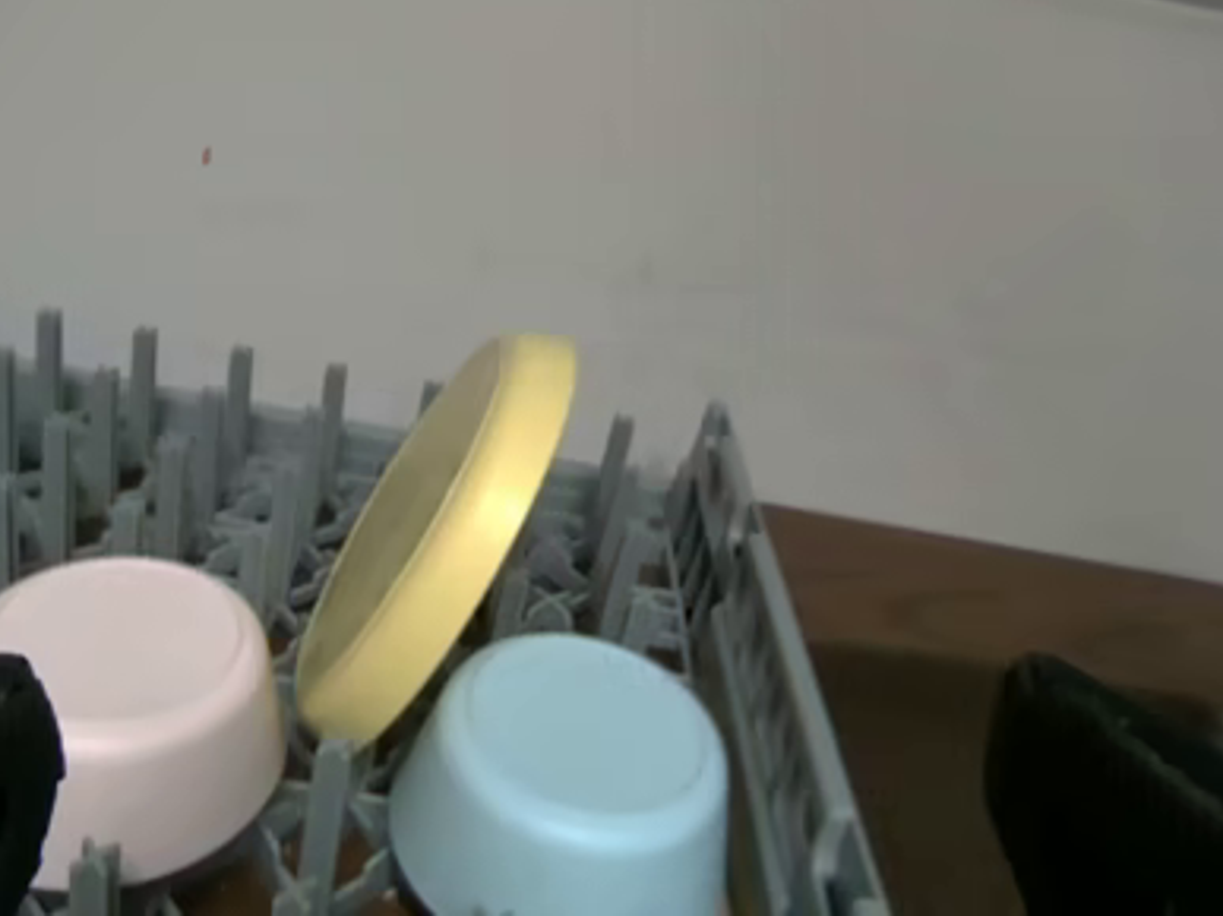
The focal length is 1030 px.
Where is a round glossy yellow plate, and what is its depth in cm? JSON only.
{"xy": [453, 494], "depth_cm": 33.2}
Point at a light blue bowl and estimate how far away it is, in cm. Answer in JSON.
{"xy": [557, 788], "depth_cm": 31.0}
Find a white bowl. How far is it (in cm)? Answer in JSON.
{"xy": [137, 636], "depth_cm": 34.1}
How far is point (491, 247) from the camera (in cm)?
64.3
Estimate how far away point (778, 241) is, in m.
0.632
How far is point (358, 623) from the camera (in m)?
0.346
